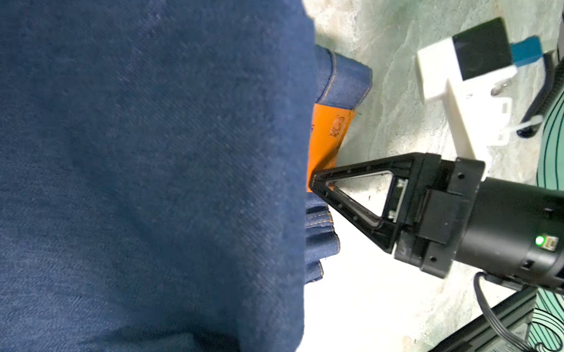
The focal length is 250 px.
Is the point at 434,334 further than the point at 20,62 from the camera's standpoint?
Yes

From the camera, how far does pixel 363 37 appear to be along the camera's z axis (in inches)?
9.86

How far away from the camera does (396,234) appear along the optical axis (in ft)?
0.561

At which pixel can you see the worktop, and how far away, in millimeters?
(349,314), 288 millimeters

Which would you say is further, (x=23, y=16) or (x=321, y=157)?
(x=321, y=157)

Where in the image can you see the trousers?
(94, 185)

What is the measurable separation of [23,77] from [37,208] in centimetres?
5.0

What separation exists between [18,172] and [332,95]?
17.9cm

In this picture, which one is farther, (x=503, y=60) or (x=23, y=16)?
(x=503, y=60)

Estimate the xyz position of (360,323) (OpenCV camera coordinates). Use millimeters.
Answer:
(92, 166, 300)

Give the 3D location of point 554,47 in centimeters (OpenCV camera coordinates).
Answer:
(37.6, -16.4, 41.9)

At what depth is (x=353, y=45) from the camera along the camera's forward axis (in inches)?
9.67

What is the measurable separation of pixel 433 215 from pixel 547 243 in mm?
61

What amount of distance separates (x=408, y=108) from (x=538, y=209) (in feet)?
0.517

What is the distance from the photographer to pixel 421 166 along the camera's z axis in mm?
168

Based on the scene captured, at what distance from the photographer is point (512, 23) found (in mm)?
362

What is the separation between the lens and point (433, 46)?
0.618ft

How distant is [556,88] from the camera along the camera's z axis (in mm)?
178

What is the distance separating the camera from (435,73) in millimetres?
187
